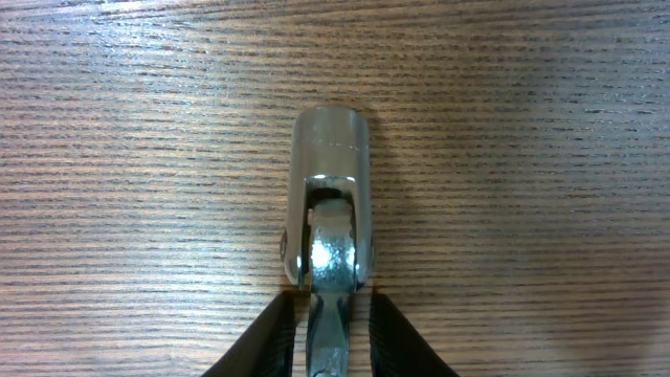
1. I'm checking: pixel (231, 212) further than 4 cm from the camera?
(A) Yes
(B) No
(A) Yes
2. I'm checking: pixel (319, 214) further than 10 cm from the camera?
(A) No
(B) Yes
(A) No
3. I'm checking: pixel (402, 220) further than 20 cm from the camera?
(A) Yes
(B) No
(B) No
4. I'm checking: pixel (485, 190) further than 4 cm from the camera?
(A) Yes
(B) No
(A) Yes
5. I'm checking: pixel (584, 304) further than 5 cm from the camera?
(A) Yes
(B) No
(A) Yes
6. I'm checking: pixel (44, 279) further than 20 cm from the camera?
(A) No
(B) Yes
(A) No
